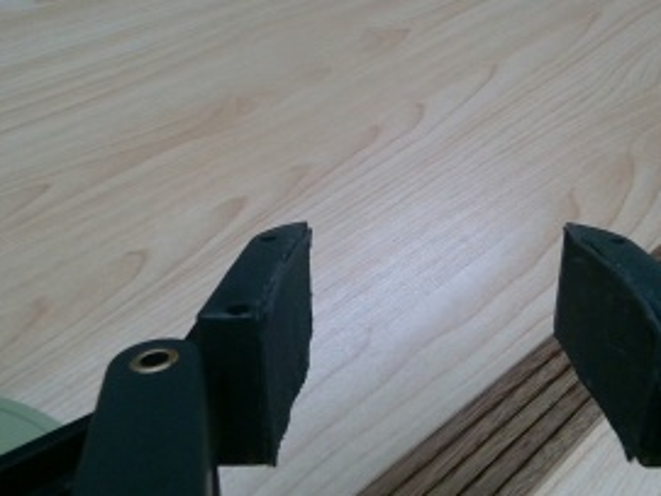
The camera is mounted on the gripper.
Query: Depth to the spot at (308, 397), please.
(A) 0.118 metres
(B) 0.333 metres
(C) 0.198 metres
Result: (C) 0.198 metres
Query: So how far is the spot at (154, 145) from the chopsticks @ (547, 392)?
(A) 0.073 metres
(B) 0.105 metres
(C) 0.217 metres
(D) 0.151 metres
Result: (C) 0.217 metres
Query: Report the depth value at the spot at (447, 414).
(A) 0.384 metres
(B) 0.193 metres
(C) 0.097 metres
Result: (B) 0.193 metres
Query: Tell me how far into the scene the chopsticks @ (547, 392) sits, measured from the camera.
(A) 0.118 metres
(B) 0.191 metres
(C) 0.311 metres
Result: (B) 0.191 metres
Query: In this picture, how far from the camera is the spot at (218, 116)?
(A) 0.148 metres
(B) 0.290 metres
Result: (B) 0.290 metres
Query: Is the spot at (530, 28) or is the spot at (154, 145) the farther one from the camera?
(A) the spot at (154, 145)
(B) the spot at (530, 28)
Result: (B) the spot at (530, 28)
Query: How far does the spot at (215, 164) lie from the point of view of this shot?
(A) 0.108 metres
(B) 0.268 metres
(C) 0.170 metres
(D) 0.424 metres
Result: (B) 0.268 metres
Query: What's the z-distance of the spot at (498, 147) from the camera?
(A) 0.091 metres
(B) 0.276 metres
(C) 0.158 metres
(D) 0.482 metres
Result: (B) 0.276 metres
